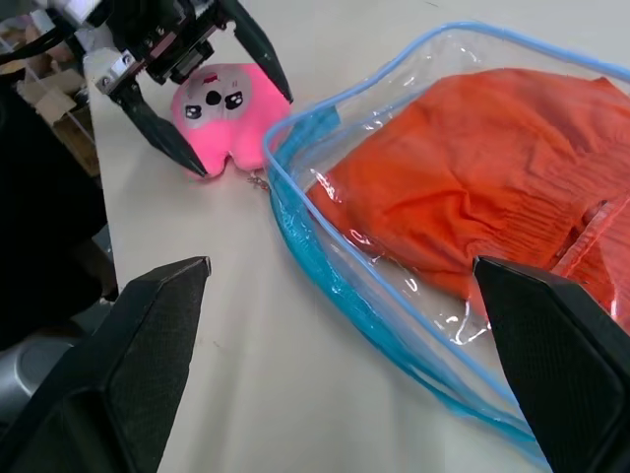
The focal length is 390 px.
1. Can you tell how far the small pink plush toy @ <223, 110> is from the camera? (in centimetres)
28.5 cm
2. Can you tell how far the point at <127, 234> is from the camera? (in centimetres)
28.6 cm
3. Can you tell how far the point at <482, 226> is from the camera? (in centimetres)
18.9 cm
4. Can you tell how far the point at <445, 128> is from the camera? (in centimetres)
23.0 cm
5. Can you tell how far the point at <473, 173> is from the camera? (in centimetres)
20.2 cm
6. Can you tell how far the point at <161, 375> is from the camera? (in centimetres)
7.1 cm
